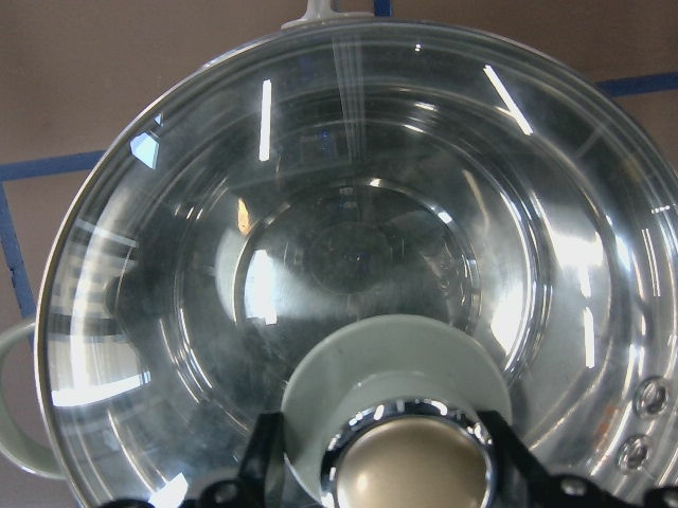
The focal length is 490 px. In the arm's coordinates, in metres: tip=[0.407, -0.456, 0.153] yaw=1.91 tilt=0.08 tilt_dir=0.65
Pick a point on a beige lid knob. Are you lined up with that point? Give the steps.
Beige lid knob: pixel (415, 460)
Where the gripper would land: (358, 322)
Offset right in the picture: about 0.005 m
Offset up in the picture: about 0.014 m (measured in the arm's xy plane; from this camera angle, the point appears below the landing spot)
Picture right, in the arm's axes = (cos(yaw), sin(yaw)) = (cos(1.91), sin(1.91)) = (-0.333, 0.943)
Picture up, in the arm's axes = (-sin(yaw), cos(yaw)) = (-0.943, -0.333)
Move = offset right * picture right + offset up * picture up = 0.005 * (-0.333, 0.943) + 0.014 * (-0.943, -0.333) = (-0.015, 0.000) m
Target = tip + move = (0.407, -0.456) + (-0.015, 0.000) = (0.392, -0.456) m
Length of the move = sqrt((-0.015)^2 + 0.000^2) = 0.015 m
Lined up (within 0.02 m)? 0.015 < 0.02, so yes
